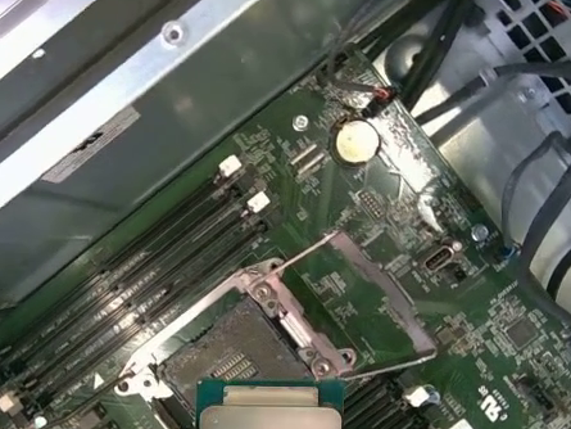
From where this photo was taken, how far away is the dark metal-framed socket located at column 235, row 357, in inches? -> 9.5
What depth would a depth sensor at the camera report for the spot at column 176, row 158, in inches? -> 8.8
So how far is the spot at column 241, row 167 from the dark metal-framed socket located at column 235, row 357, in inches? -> 3.6
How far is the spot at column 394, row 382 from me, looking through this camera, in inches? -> 9.2
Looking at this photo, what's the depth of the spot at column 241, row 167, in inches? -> 9.7
